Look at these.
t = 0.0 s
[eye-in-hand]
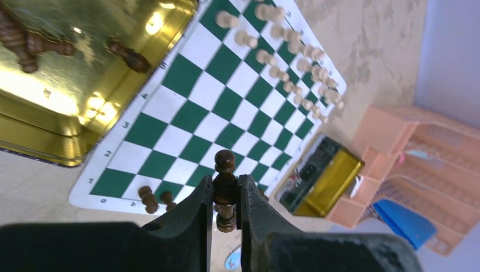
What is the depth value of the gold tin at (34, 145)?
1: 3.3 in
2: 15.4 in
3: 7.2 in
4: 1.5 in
3
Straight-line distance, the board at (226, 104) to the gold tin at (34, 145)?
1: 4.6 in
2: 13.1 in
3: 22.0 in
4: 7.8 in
4
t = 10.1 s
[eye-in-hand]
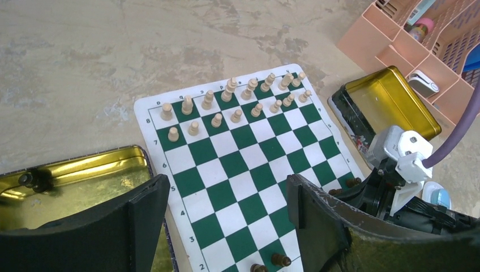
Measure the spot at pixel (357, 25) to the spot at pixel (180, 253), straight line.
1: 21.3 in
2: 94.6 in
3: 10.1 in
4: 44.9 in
1
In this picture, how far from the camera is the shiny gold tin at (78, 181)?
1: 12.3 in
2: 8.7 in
1
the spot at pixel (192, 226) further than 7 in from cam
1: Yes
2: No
1
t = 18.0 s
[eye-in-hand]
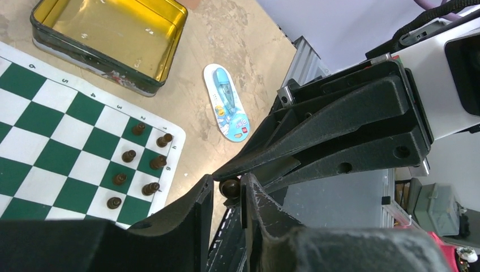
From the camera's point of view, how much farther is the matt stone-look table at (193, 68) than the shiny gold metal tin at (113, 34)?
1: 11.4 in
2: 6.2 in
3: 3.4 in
3
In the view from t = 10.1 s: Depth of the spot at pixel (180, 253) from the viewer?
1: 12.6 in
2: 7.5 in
1
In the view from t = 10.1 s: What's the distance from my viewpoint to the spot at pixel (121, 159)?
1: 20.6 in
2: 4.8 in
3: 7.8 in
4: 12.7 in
4
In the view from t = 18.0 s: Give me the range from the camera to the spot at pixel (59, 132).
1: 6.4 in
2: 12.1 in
2
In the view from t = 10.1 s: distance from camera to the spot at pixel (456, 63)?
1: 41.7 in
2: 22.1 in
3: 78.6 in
2
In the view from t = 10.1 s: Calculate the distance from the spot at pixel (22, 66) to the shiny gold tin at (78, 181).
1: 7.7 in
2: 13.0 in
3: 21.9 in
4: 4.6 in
1
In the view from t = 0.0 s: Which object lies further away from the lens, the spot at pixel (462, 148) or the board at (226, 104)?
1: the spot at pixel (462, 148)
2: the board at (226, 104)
1
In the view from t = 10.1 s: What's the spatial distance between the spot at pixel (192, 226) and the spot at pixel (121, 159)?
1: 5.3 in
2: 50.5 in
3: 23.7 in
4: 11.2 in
1
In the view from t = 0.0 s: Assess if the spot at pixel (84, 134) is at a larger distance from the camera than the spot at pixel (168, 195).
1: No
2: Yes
1
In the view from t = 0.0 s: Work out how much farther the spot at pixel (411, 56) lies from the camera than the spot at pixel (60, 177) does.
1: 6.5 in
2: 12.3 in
2
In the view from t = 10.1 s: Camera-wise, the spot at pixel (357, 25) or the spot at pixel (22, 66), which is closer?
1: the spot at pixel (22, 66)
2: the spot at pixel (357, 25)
1
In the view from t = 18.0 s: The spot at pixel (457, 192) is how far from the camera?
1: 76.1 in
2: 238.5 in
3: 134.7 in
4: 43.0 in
1
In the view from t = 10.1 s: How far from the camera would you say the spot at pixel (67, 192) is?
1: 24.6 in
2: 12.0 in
2
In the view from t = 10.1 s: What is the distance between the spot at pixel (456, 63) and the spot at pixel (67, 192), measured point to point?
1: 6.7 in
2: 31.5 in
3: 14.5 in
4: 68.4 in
2
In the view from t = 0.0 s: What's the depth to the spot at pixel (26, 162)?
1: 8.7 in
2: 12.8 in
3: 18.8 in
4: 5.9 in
1
